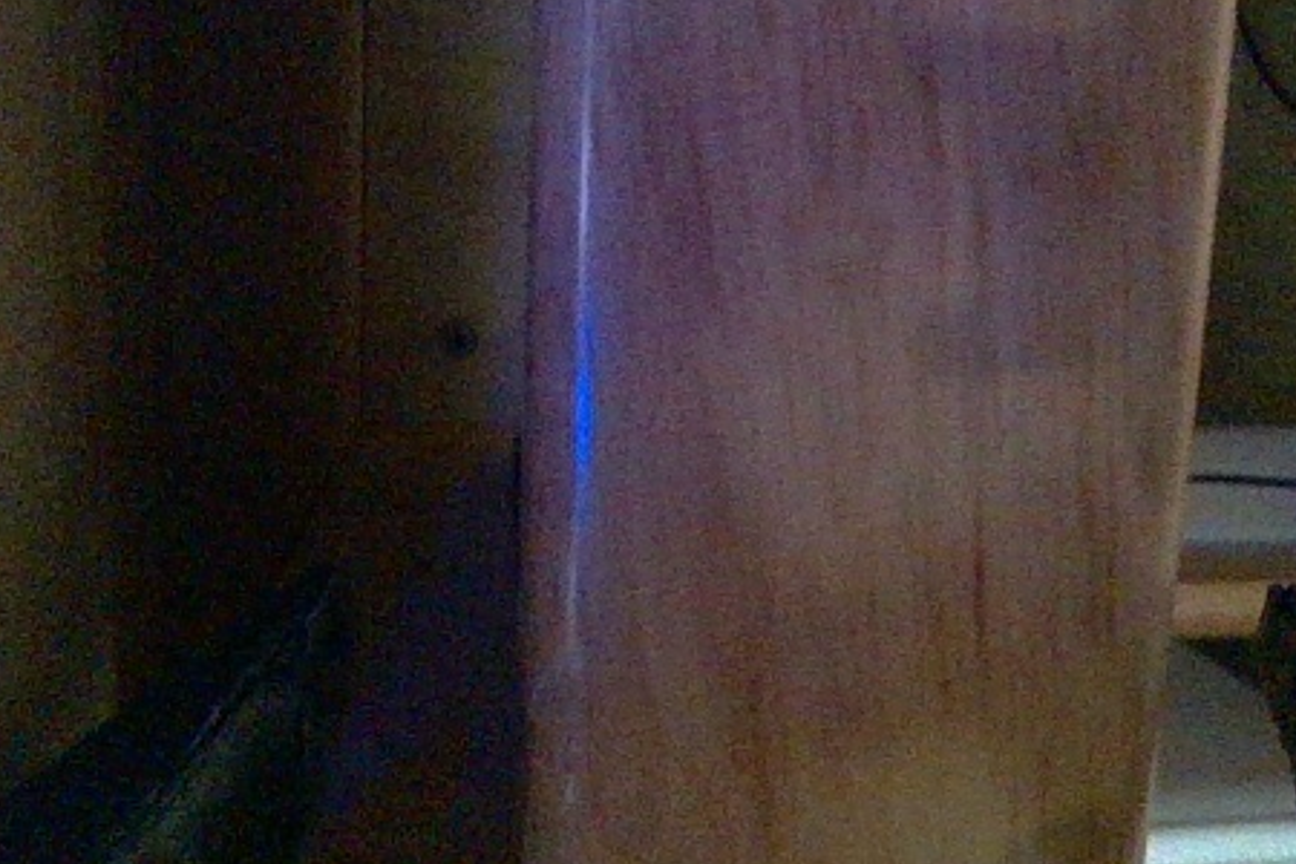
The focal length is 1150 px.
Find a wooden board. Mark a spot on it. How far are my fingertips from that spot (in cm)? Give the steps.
Where the fingertips would meet: at (795, 619), depth ≈ 10.2 cm
Wooden board: at (897, 329), depth ≈ 8.1 cm
Forward = object depth - fingertip depth = 8.1 - 10.2 = -2.1 cm
Right of the fingertips ≈ 0.5 cm
Down from the fingertips ≈ -2.5 cm
Distance = √(forward² + right² + down²) = √((-2.1)² + 0.5² + (-2.5)²) = 3.3 cm
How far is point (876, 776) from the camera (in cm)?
8.5
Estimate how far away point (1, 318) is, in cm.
7.8
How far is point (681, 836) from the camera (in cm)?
8.3
